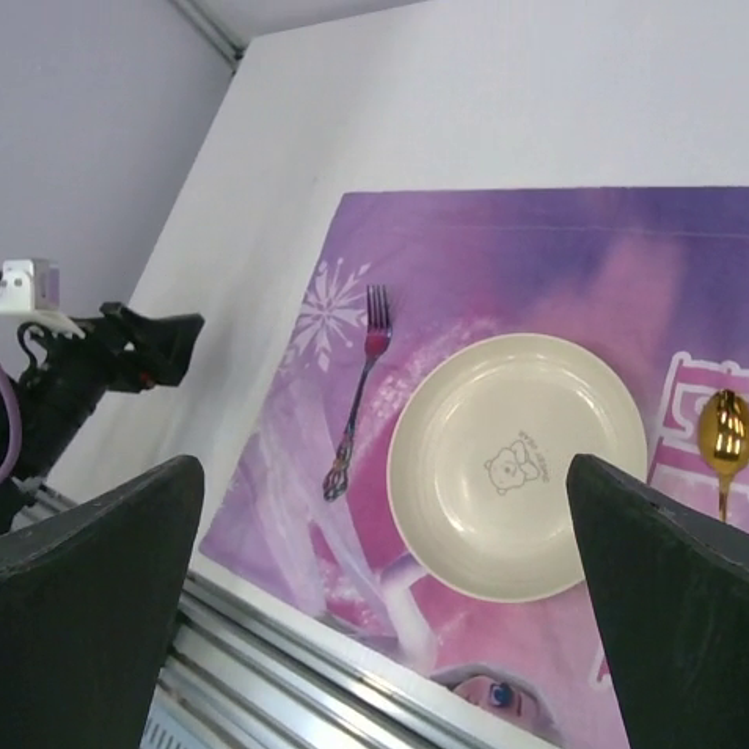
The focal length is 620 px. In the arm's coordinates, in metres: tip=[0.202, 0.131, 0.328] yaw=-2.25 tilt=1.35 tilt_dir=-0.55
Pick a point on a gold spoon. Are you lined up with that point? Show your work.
Gold spoon: at (729, 435)
Spot straight below the gripper: (626, 594)
Gap right in the picture ≈ 0.081 m
Gap up in the picture ≈ 0.088 m
Picture right, in the arm's axes = (cos(yaw), sin(yaw)) = (cos(-2.25), sin(-2.25)) = (-0.628, -0.778)
Picture up, in the arm's axes = (-sin(yaw), cos(yaw)) = (0.778, -0.628)
Move = gap right · picture right + gap up · picture up = 0.081 · (-0.628, -0.778) + 0.088 · (0.778, -0.628) = (0.018, -0.118) m
New position = tip + move = (0.202, 0.131) + (0.018, -0.118) = (0.220, 0.013) m
Length of the move = √(0.018² + (-0.118)²) = 0.119 m
Lined up (within 0.02 m)? 0.119 ≥ 0.02, so no
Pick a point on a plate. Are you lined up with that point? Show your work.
Plate: at (487, 438)
Spot straight below the gripper: (626, 594)
Gap right in the picture ≈ -0.087 m
Gap up in the picture ≈ 0.122 m
Picture right, in the arm's axes = (cos(yaw), sin(yaw)) = (cos(-2.25), sin(-2.25)) = (-0.628, -0.778)
Picture up, in the arm's axes = (-sin(yaw), cos(yaw)) = (0.778, -0.628)
Move = gap right · picture right + gap up · picture up = -0.087 · (-0.628, -0.778) + 0.122 · (0.778, -0.628) = (0.150, -0.009) m
New position = tip + move = (0.202, 0.131) + (0.150, -0.009) = (0.352, 0.122) m
Length of the move = √(0.150² + (-0.009)²) = 0.150 m
Lined up (within 0.02 m)? 0.150 ≥ 0.02, so no
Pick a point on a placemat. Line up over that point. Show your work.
Placemat: at (683, 283)
Spot straight below the gripper: (626, 594)
Gap right in the picture ≈ 0.075 m
Gap up in the picture ≈ 0.214 m
Picture right, in the arm's axes = (cos(yaw), sin(yaw)) = (cos(-2.25), sin(-2.25)) = (-0.628, -0.778)
Picture up, in the arm's axes = (-sin(yaw), cos(yaw)) = (0.778, -0.628)
Move = gap right · picture right + gap up · picture up = 0.075 · (-0.628, -0.778) + 0.214 · (0.778, -0.628) = (0.119, -0.193) m
New position = tip + move = (0.202, 0.131) + (0.119, -0.193) = (0.321, -0.062) m
Length of the move = √(0.119² + (-0.193)²) = 0.227 m
Lined up before moving (within 0.02 m)? 0.227 ≥ 0.02, so no
